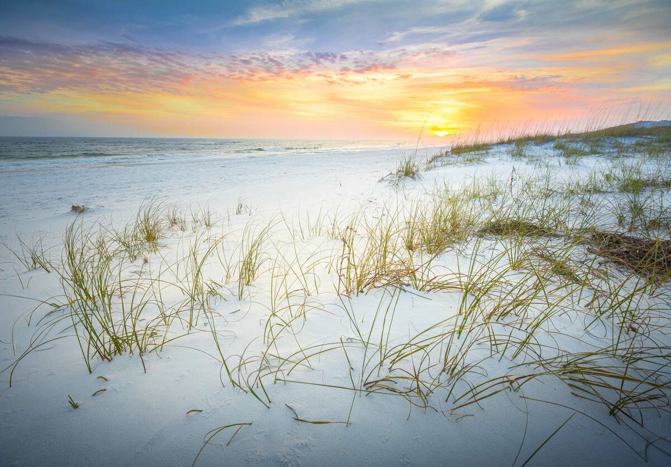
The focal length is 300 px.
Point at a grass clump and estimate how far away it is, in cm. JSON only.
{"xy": [31, 255], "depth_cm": 228.4}
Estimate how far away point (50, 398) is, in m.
1.185
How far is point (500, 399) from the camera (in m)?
1.146
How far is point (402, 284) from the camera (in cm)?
170.0
